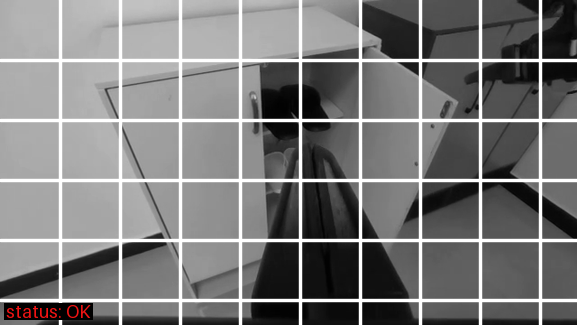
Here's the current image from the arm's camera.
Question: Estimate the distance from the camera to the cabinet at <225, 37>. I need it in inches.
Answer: 21.5 inches

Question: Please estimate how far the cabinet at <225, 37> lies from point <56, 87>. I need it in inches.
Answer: 15.8 inches

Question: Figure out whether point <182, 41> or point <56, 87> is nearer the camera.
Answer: Point <182, 41>

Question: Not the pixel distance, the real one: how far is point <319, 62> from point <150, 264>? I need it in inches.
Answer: 33.9 inches

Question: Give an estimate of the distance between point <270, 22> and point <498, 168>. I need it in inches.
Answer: 44.2 inches

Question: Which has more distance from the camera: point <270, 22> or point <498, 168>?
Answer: Point <498, 168>

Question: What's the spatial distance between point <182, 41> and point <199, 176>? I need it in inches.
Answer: 9.9 inches

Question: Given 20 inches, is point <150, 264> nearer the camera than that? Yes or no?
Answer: No

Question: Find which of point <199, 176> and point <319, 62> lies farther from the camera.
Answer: Point <319, 62>

